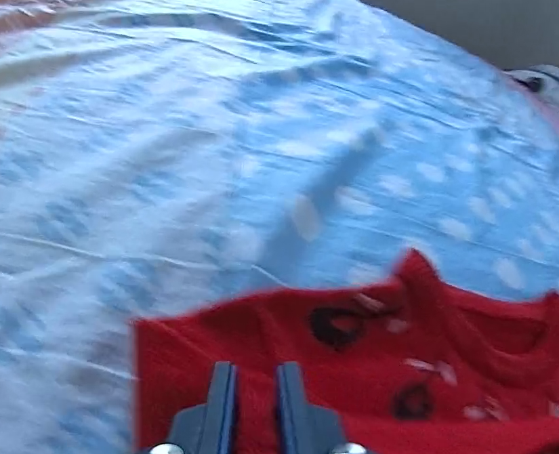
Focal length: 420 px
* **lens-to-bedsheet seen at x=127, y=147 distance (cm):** 24.1
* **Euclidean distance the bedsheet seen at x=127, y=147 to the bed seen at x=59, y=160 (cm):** 4.3
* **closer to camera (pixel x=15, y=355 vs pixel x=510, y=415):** pixel x=15, y=355
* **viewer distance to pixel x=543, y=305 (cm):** 26.1
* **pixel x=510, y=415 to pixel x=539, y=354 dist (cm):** 6.2
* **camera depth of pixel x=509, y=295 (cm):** 26.5
